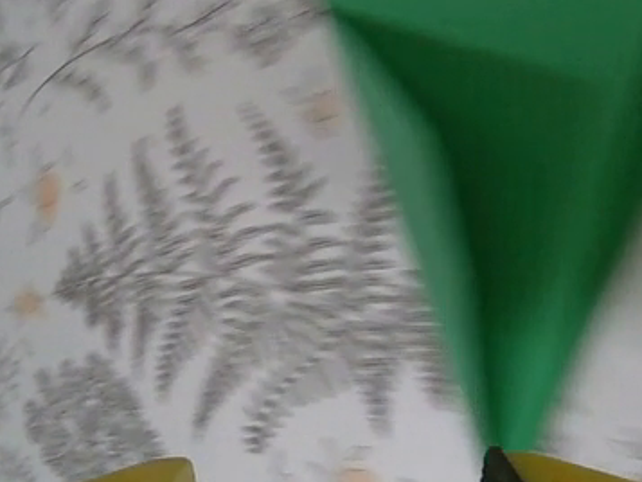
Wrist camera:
The camera sees the spot at pixel (567, 436) at a depth of 15 cm.
Measured from the camera, the spot at pixel (396, 187) is 17 cm away.
The camera sees the spot at pixel (538, 299) at a depth of 15 cm.
The vector from the spot at pixel (538, 299) to the spot at pixel (380, 139) has a length of 5 cm.
Between the spot at pixel (380, 139) and the spot at pixel (123, 330), the one closer to the camera is the spot at pixel (380, 139).
The camera is separated from the spot at pixel (241, 44) by 20 cm.
The spot at pixel (446, 31) appears at a camera distance of 16 cm.
